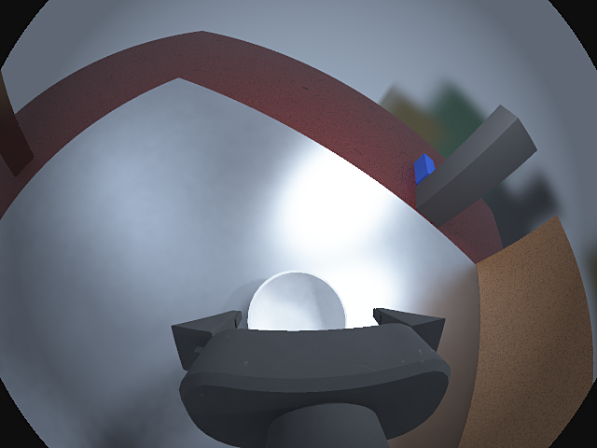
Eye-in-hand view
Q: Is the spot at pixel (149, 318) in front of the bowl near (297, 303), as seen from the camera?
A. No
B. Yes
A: B
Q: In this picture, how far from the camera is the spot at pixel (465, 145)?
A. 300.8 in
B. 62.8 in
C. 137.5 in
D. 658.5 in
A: B
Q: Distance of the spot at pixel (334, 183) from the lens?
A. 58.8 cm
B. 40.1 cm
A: B
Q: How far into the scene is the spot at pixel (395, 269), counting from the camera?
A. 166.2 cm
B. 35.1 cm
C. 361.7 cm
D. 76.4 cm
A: B
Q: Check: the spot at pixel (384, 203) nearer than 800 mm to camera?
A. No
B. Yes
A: B
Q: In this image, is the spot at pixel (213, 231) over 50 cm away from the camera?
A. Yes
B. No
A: B
